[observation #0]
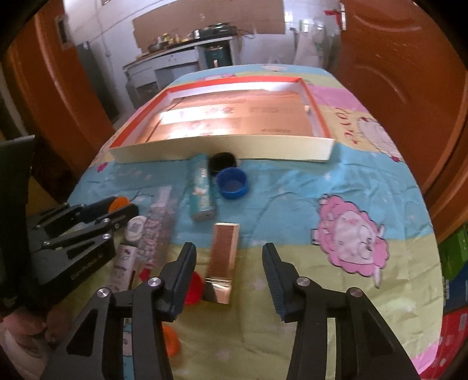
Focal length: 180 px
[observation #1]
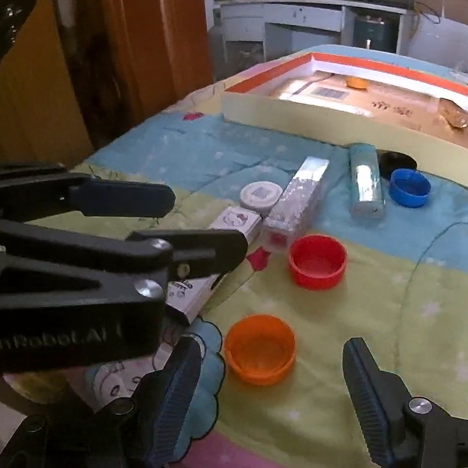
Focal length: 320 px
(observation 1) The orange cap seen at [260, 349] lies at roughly 13.8 centimeters from the camera.
